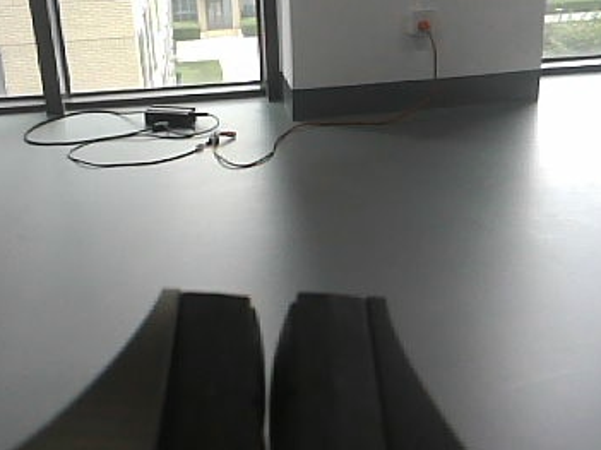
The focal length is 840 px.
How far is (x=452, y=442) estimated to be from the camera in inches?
4.15

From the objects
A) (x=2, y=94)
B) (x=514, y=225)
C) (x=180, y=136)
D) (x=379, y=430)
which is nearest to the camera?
(x=379, y=430)

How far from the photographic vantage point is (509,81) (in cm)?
296.6

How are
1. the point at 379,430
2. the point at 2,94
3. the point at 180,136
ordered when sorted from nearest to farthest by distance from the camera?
1. the point at 379,430
2. the point at 180,136
3. the point at 2,94

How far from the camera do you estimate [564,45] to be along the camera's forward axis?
10.714 feet

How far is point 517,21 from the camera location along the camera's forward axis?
288.4cm

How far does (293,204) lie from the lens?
2292mm

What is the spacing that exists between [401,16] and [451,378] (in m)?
1.552

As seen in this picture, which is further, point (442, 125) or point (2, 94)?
point (2, 94)

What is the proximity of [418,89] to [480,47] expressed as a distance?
249 millimetres

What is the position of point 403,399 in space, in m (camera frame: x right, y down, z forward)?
(0.012, 0.020, 0.103)

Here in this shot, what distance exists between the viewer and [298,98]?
2873 millimetres

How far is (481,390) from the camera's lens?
1.578 meters

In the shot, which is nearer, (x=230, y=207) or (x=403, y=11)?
(x=230, y=207)

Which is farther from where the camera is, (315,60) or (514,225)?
(315,60)

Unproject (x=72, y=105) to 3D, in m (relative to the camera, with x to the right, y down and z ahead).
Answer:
(-0.835, -0.440, 3.049)

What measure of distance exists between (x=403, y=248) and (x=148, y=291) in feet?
2.013

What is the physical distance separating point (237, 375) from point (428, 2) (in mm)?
2845

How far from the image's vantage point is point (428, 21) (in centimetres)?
283.6

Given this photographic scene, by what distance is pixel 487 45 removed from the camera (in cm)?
290.2

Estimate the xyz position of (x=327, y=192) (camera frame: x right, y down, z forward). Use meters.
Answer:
(0.076, -0.091, 2.355)

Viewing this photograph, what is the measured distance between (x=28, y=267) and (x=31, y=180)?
54.5 centimetres

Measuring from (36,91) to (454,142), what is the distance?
1547 mm
